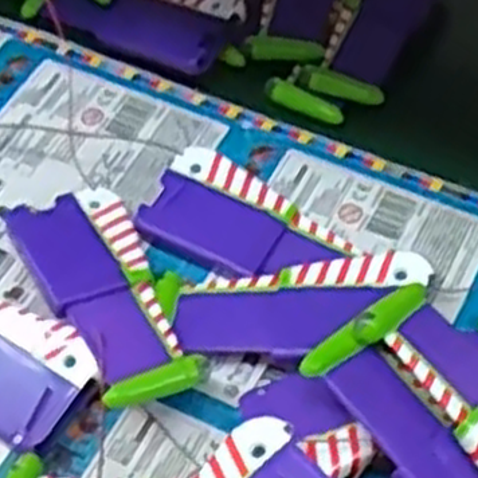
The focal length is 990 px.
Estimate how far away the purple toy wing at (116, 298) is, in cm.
42.9
